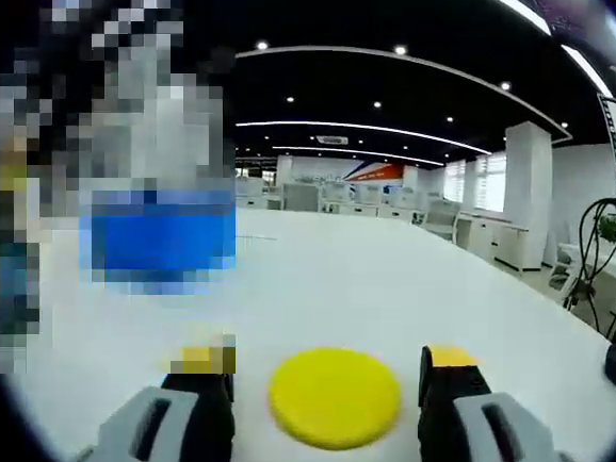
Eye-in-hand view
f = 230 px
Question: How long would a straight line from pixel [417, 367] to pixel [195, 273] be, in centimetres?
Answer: About 24.9 centimetres.

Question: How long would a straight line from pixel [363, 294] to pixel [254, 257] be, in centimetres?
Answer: About 18.5 centimetres.

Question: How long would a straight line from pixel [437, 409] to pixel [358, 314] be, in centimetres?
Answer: About 14.5 centimetres.

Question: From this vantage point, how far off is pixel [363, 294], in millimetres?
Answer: About 232 millimetres.

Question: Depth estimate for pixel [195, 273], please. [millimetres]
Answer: About 246 millimetres.

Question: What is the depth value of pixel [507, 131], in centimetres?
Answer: About 257.0 centimetres.

